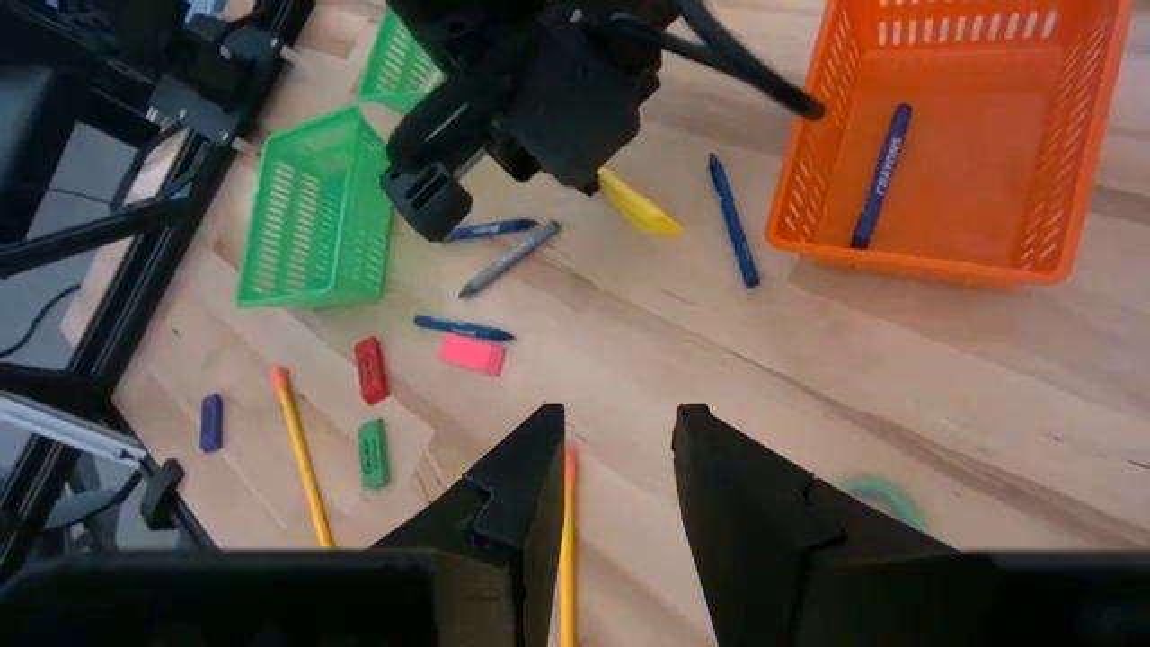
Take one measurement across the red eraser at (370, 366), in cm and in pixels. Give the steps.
True size ≈ 5.0 cm
Edges: (366, 339), (377, 401)
Size in pixels = sqrt((377 - 366)^2 + (401 - 339)^2) = 63 px
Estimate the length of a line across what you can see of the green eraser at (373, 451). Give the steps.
True size ≈ 4.7 cm
Edges: (370, 423), (377, 488)
Size in pixels = sqrt((377 - 370)^2 + (488 - 423)^2) = 65 px
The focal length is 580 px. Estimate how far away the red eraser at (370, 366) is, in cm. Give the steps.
Depth = focal length * true size / size in pixels = 580 * 5.0 / 63 = 46.0 cm
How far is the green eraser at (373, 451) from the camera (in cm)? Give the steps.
Depth = focal length * true size / size in pixels = 580 * 4.7 / 65 = 41.9 cm
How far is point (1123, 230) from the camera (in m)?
0.253
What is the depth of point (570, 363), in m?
0.367
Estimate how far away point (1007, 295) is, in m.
0.267
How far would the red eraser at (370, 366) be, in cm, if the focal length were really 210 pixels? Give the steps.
Depth = focal length * true size / size in pixels = 210 * 5.0 / 63 = 16.7 cm
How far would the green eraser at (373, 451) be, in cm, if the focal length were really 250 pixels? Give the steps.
Depth = focal length * true size / size in pixels = 250 * 4.7 / 65 = 18.1 cm
